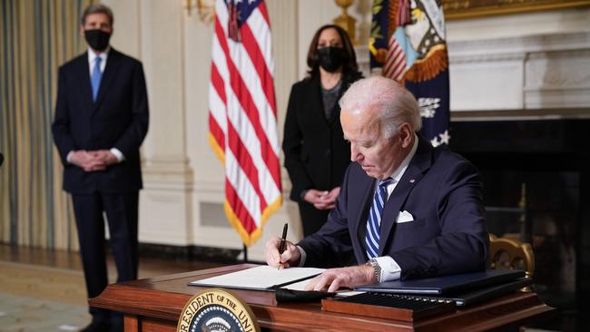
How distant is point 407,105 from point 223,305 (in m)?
0.86

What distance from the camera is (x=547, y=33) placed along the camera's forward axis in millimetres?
5293

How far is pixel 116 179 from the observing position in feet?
15.0

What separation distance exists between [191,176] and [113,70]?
3.10 metres

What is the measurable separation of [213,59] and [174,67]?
2512mm

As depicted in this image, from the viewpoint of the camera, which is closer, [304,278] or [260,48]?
[304,278]

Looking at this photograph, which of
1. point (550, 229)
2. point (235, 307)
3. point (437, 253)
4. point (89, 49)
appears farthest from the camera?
point (550, 229)

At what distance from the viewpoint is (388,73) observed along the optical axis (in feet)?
15.6

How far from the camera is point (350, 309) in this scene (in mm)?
1595

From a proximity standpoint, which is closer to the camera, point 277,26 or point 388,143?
point 388,143

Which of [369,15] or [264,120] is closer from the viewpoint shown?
[264,120]

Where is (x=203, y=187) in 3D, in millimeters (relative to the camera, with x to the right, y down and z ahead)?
(-865, 202, 7598)

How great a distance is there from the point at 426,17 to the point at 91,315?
2779 millimetres

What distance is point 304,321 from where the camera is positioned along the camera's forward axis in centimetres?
162

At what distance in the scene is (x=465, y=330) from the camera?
159 centimetres

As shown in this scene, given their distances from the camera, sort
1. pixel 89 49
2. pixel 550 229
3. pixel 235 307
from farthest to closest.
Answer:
pixel 550 229 > pixel 89 49 > pixel 235 307

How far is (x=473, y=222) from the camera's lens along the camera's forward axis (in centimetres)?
210

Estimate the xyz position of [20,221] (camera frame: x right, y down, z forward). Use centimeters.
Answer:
(-310, 63, 904)

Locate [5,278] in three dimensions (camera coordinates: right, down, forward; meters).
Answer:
(-2.48, 0.97, 6.87)

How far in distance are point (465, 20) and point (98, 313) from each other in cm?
323

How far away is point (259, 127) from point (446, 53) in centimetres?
129

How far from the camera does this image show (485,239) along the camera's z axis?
2068mm

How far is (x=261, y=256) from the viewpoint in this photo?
7.03 meters
